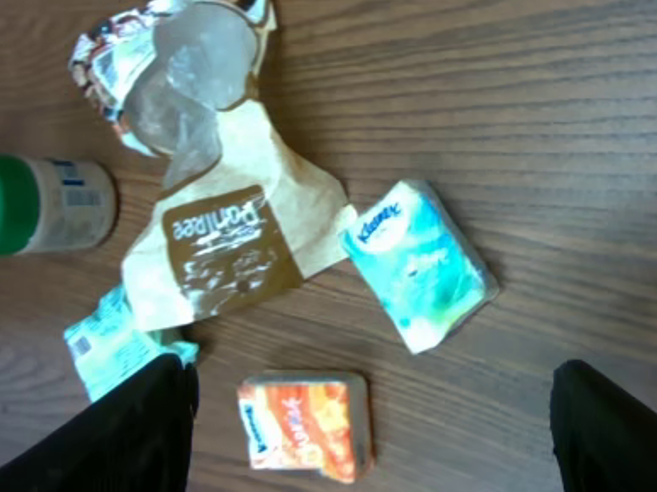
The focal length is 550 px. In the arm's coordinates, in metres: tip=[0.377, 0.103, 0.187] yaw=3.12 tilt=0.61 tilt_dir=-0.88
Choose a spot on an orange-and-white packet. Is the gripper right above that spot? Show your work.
Orange-and-white packet: at (306, 416)
Spot straight below the gripper: (551, 264)
Offset right in the image ≈ -0.123 m
Offset up in the image ≈ -0.086 m
Image right, in the arm's axes = (cos(yaw), sin(yaw)) = (cos(3.12), sin(3.12)) = (-1.000, 0.022)
Image up, in the arm's axes = (-sin(yaw), cos(yaw)) = (-0.022, -1.000)
Move = offset right × image right + offset up × image up = -0.123 × (-1.000, 0.022) + (-0.086) × (-0.022, -1.000) = (0.125, 0.083) m
Goal = tip + move = (0.377, 0.103) + (0.125, 0.083) = (0.502, 0.186) m
Length of the move = √(0.125² + 0.083²) = 0.150 m
Lined up (within 0.02 m)? 0.150 ≥ 0.02, so no
